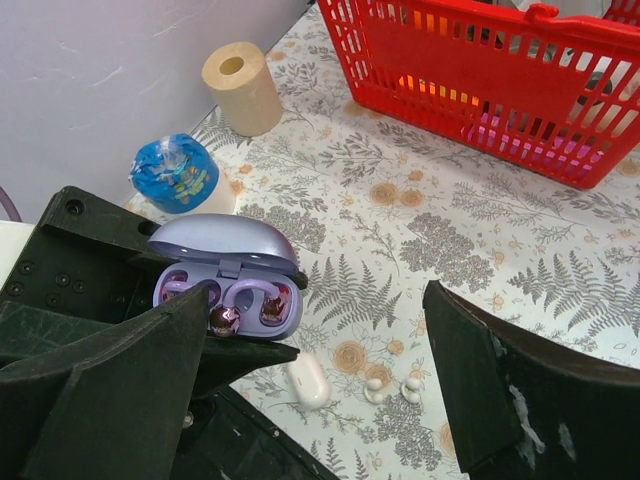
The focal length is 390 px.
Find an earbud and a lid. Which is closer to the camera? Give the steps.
Earbud: pixel (374, 384), depth ≈ 45.0 cm
Lid: pixel (201, 237), depth ≈ 15.1 cm
Comparison: 15.1 < 45.0
Answer: lid
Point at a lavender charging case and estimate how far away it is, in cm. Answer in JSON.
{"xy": [225, 249], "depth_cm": 14.9}
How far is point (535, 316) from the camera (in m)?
0.46
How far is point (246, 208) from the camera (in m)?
0.61
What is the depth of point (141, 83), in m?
0.65
